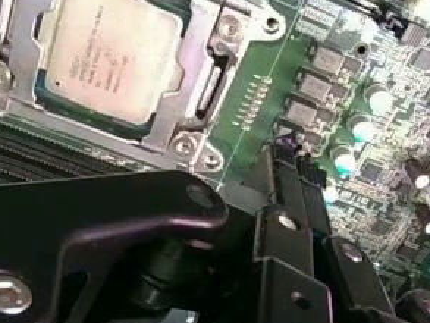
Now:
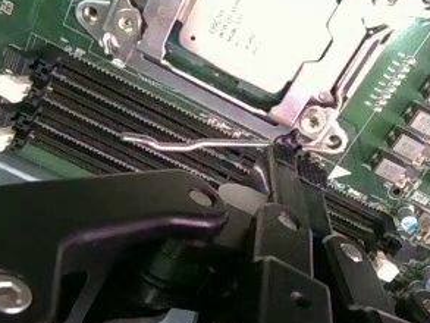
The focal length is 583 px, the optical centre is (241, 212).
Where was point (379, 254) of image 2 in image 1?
hidden
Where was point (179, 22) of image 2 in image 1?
[43, 70]
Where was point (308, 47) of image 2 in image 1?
[164, 80]
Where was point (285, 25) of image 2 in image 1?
[138, 63]
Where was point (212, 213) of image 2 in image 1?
on the gripper
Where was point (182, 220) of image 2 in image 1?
on the gripper
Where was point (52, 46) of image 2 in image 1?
out of view
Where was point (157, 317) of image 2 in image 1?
on the gripper
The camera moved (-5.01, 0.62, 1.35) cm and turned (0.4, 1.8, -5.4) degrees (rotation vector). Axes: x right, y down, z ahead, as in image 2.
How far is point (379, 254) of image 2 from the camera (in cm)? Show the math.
Same point in image 1: hidden, so can't triangulate
Depth by eye ≈ 21.9 cm
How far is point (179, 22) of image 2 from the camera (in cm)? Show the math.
Same point in image 1: (43, 70)
Lens distortion: small
Corrected for the turn = (43, 70) rotated by (-0.4, -1.8, 5.4) degrees = (37, 54)
Shift in x = 37 − 179 = -142 px
Pixels from centre = 37 − 241 = -204 px
Depth = (focal length × move right − pixels from centre × move ahead) ÷ shift = (583 × (-5.01) − (-204) × 1.35) ÷ (-142) = (-2920.83 − (-275.4)) ÷ (-142) = -2645.43 ÷ (-142) = 18.6 cm
